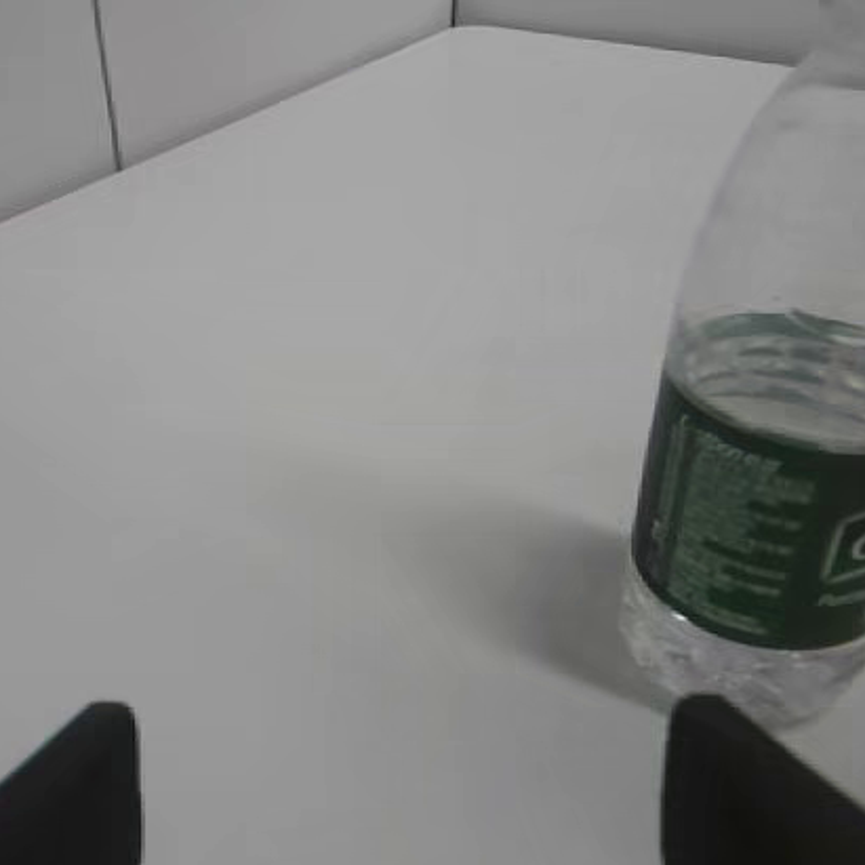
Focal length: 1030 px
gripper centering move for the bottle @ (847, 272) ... right: 85 millimeters and up: 40 millimeters
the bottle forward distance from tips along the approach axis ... 100 millimeters
